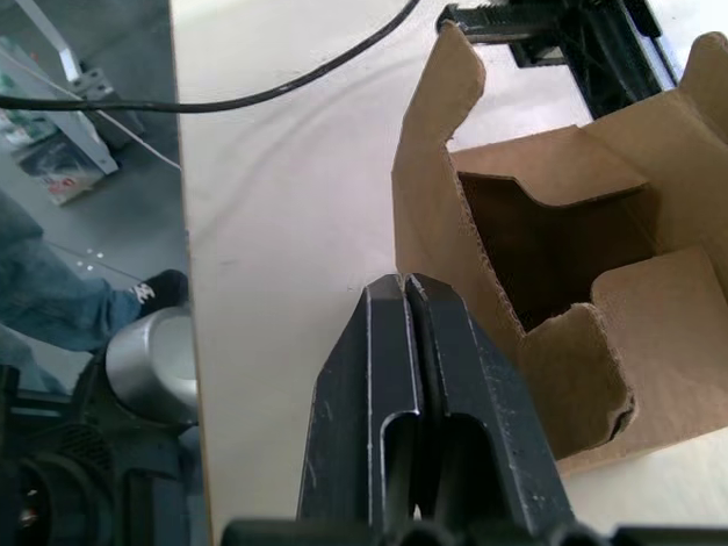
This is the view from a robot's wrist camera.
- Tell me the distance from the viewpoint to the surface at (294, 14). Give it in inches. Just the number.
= 11.5
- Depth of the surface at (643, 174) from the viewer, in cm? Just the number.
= 11.9
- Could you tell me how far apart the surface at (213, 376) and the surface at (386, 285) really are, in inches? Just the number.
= 5.1
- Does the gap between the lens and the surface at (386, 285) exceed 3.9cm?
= yes
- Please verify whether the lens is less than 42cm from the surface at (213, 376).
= yes
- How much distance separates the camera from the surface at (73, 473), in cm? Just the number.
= 25.6
